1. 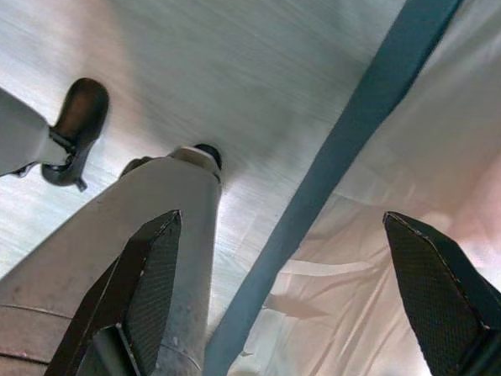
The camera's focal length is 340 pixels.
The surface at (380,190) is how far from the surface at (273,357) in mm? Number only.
204

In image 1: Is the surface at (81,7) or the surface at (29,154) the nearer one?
surface at (29,154)

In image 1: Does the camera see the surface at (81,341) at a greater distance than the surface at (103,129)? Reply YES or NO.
NO

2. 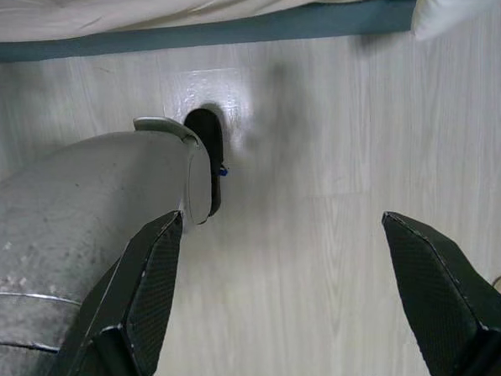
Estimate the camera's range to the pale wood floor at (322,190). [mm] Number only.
678

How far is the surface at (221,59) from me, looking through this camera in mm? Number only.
609

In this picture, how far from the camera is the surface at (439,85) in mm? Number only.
629

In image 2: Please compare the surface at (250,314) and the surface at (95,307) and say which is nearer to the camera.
surface at (95,307)

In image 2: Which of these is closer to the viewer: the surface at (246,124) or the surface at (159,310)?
surface at (159,310)

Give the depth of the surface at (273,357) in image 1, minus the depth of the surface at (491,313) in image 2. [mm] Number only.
291

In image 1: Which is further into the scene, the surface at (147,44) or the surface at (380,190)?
surface at (147,44)

